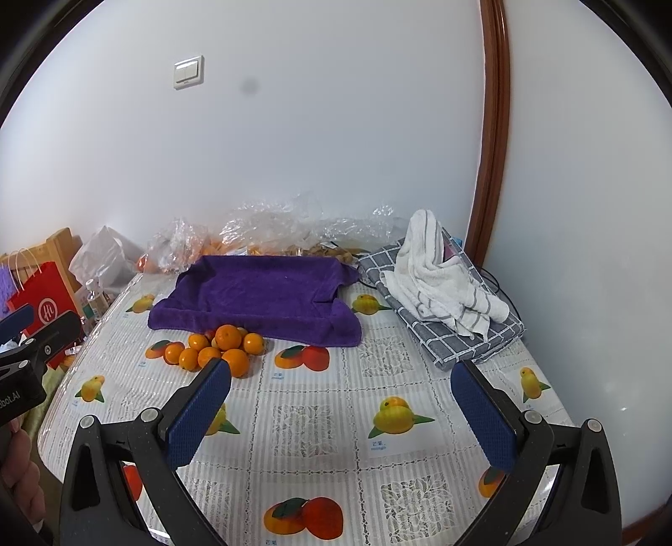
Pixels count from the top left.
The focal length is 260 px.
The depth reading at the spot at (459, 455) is 24.0 cm.
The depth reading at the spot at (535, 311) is 46.3 cm.
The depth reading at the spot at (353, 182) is 60.9 cm.
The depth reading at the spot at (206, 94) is 44.9 cm.
